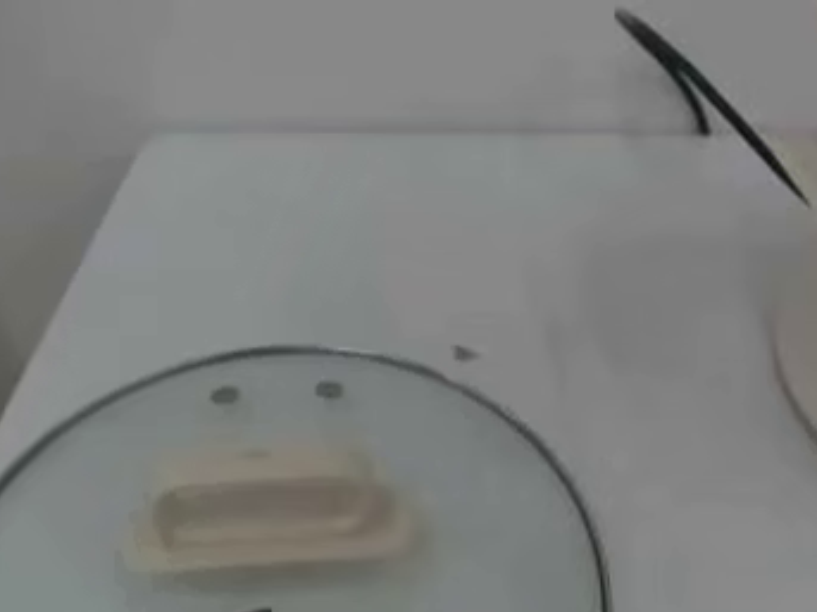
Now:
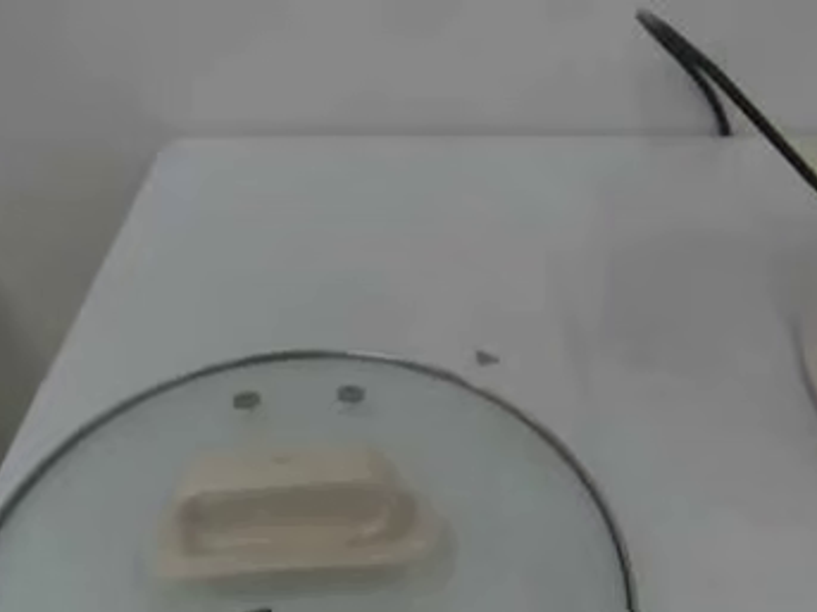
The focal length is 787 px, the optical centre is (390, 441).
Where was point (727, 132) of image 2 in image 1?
[706, 131]
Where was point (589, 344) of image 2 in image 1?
[567, 340]
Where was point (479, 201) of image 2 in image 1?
[460, 198]
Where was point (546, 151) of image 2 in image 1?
[526, 149]
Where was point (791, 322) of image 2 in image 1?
[767, 319]
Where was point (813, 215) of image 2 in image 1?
[787, 214]
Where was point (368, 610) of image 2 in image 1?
[346, 605]
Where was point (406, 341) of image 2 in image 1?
[385, 338]
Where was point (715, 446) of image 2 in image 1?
[691, 441]
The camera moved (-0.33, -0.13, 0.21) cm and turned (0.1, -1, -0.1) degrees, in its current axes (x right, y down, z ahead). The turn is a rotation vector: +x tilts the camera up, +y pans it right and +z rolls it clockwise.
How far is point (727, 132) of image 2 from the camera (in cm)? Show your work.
Same point in image 1: (706, 131)
Lens distortion: small
Without the rotation = (706, 131) rotated by (-0.1, 1, 0.1) degrees = (722, 131)
Parallax in x = 722 - 727 = -5 px, too small to triangulate
Depth by eye ≈ 62.2 cm
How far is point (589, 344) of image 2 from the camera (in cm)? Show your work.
Same point in image 1: (567, 340)
Lens distortion: small
Without the rotation = (567, 340) rotated by (-0.1, 1, 0.1) degrees = (582, 341)
Parallax in x = 582 - 589 = -7 px, too small to triangulate
Depth by eye ≈ 44.9 cm
